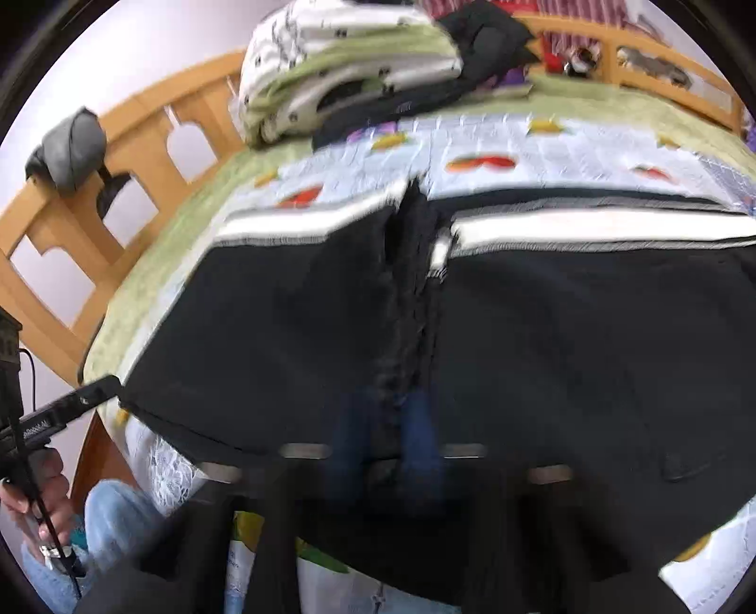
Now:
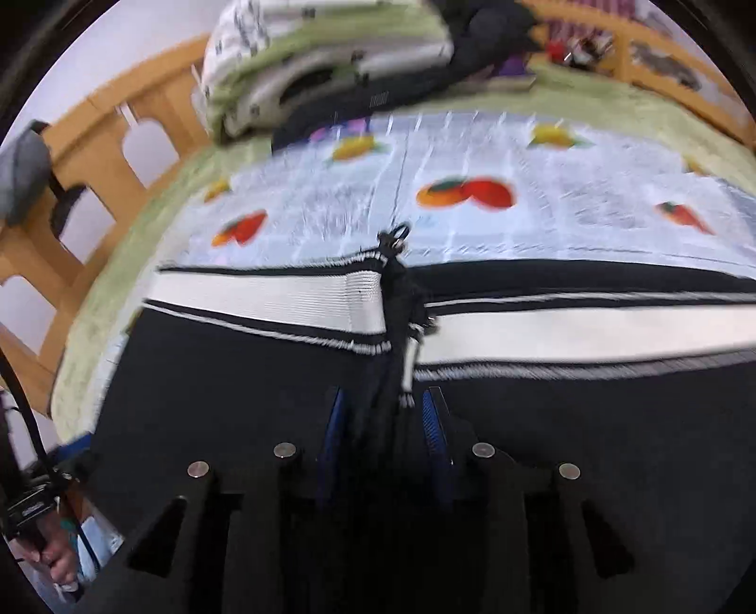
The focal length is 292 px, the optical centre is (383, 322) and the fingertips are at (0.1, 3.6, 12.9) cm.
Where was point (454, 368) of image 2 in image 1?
[474, 248]
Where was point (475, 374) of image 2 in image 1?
[492, 249]
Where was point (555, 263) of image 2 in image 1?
[547, 190]
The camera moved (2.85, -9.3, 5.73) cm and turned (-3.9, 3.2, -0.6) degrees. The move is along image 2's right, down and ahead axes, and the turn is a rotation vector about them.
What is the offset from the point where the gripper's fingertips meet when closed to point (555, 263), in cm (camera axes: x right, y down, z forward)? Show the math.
In image 1: (547, 190)
Lens distortion: too large to triangulate
Estimated depth ≈ 15.0 cm
Right of the camera ≈ 10.3 cm
Down from the camera ≈ -3.5 cm
Offset = (right, down, depth) − fingertips = (10.3, -3.5, 15.0) − (0.1, 3.6, 12.9) = (10.2, -7.1, 2.1) cm
Is that point where the fingertips would close? no
